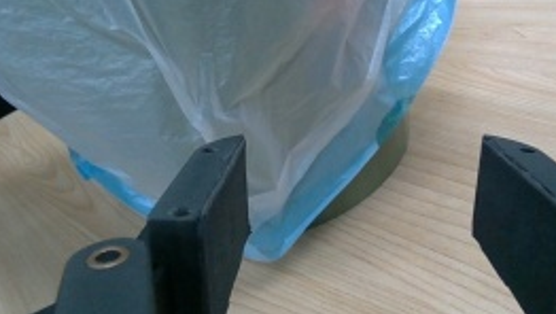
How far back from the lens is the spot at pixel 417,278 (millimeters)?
Depth: 193 mm.

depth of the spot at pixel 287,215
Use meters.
It's about 0.192 m away.

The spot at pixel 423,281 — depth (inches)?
Approximately 7.5 in.

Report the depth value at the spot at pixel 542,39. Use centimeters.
I'd estimate 31.0 cm.

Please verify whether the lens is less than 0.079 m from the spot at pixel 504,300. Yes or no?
No

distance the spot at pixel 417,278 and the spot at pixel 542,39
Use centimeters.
22.1 cm or so.

